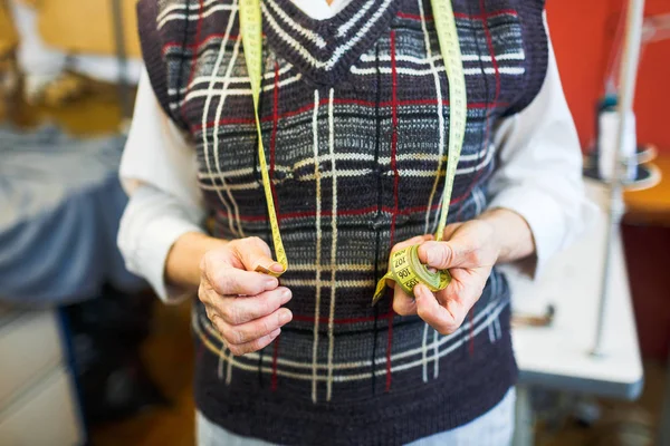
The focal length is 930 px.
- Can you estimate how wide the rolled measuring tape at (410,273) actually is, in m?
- 0.051 m
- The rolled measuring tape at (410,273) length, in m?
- 0.075 m
